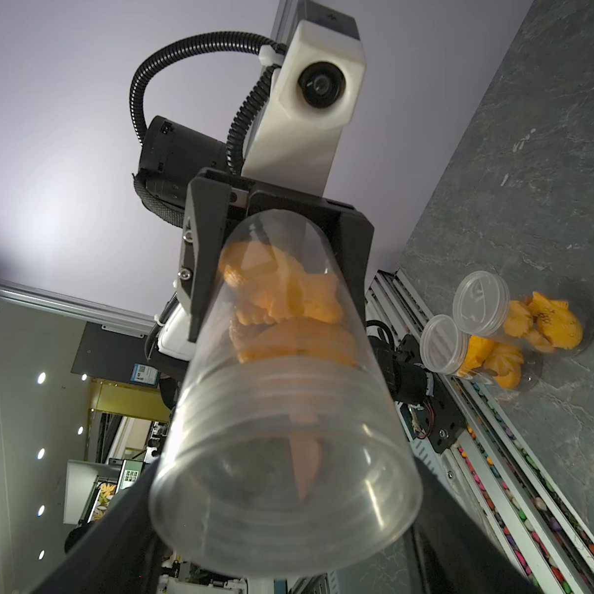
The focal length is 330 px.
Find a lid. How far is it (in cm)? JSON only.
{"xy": [483, 295], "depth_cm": 34.5}
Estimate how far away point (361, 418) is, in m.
0.071
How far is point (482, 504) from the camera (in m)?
0.421
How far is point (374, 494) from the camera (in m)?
0.075
